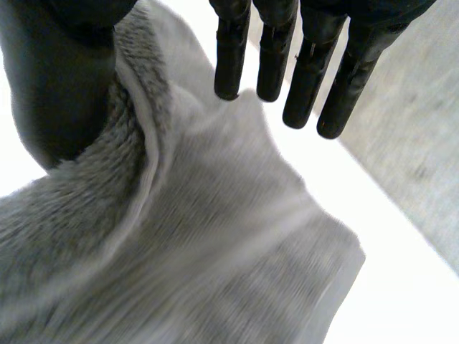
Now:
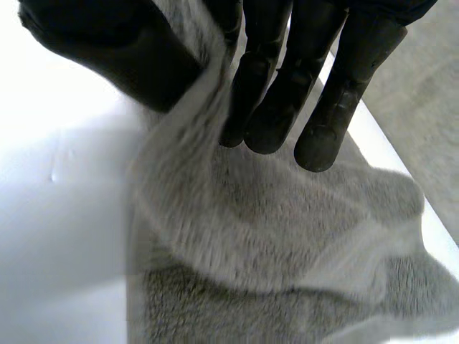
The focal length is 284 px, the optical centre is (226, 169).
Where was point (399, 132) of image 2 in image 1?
[350, 136]
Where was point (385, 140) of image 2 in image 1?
[338, 145]
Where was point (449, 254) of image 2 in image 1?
[417, 249]
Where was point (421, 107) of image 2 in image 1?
[364, 109]
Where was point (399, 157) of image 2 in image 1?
[354, 159]
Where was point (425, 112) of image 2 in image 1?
[369, 112]
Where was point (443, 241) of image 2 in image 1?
[409, 236]
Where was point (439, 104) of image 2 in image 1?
[380, 104]
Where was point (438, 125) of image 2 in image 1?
[383, 123]
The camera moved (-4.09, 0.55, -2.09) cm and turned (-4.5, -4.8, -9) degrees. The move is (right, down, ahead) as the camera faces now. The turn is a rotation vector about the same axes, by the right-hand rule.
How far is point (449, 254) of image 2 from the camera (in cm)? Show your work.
In image 1: (417, 249)
Lens distortion: small
Corrected for the turn = (417, 249) rotated by (4.5, 4.8, 9) degrees = (434, 261)
Disparity in x = 434 - 449 = -15 px
Pixels from centre = 434 - 226 = 208 px
Depth = (focal length * move right - pixels from centre * move ahead) / disparity = (284 * (-4.09) - 208 * (-2.09)) / (-15) = (-1161.56 - (-434.72)) / (-15) = -726.84 / (-15) = 48.5 cm
